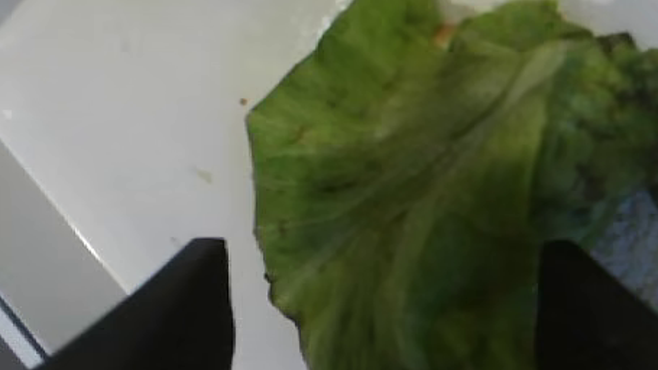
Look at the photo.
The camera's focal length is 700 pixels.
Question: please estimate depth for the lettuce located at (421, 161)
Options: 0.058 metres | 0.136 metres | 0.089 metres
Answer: 0.136 metres

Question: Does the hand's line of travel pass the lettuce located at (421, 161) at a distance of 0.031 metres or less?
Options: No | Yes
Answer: Yes

